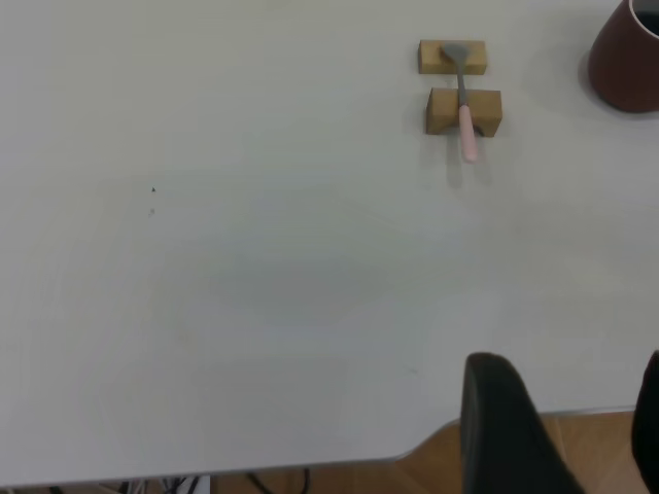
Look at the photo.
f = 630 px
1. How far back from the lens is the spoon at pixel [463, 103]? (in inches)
21.0in
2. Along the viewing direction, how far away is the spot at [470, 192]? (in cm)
53.3cm
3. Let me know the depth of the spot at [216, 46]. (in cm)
59.1cm
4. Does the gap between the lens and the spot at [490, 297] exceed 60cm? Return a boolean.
false
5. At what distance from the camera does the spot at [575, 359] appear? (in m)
0.476m
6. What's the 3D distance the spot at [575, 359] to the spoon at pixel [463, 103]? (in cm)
22.6cm
